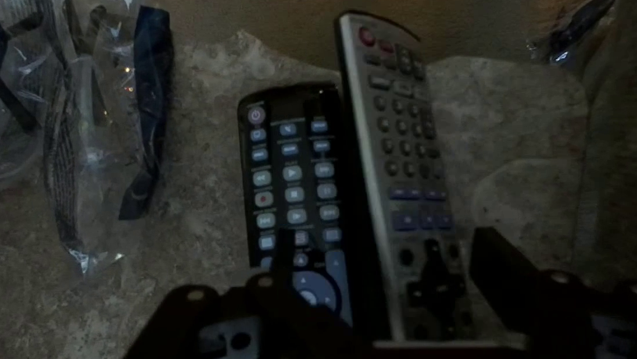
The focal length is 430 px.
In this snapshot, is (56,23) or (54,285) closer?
(56,23)

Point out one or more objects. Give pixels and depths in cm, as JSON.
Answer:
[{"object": "side table", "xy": [195, 260], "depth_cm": 22.2}, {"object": "black remote", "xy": [274, 168], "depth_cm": 19.0}]

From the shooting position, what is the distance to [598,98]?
18.1 centimetres

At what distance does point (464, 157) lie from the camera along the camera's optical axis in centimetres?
19.9

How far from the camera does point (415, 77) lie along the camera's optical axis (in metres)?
0.19

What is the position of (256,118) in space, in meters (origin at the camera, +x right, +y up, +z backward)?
(-0.029, 0.028, -0.196)

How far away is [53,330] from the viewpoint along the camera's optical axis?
23.6 centimetres

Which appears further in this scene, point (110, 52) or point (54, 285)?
point (54, 285)

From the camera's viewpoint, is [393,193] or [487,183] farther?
[487,183]

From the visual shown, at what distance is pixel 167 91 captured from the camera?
0.24 m

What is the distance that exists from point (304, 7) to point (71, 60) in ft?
0.40

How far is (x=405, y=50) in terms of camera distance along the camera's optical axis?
18.6 centimetres

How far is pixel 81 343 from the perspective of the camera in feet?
0.76

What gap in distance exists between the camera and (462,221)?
19.7 centimetres

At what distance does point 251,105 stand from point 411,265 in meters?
0.10

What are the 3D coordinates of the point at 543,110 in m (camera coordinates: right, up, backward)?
(0.103, 0.032, -0.199)

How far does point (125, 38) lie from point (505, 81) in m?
0.19

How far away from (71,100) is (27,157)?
0.239ft
